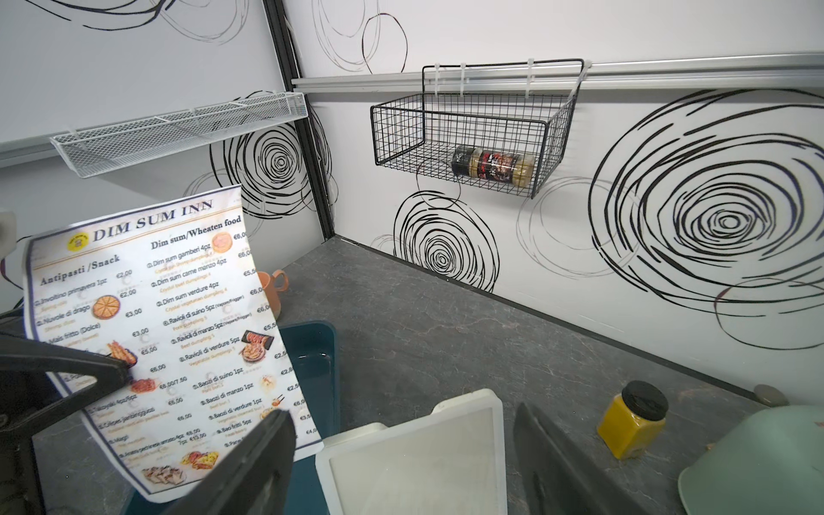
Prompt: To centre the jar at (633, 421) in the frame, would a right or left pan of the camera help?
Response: Right.

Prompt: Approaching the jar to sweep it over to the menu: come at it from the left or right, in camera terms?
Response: Right.

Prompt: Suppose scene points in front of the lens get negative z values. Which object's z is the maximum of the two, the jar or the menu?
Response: The menu.

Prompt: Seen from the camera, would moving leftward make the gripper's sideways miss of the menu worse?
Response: No.

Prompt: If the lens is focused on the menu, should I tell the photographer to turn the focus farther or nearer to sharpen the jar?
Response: Farther.

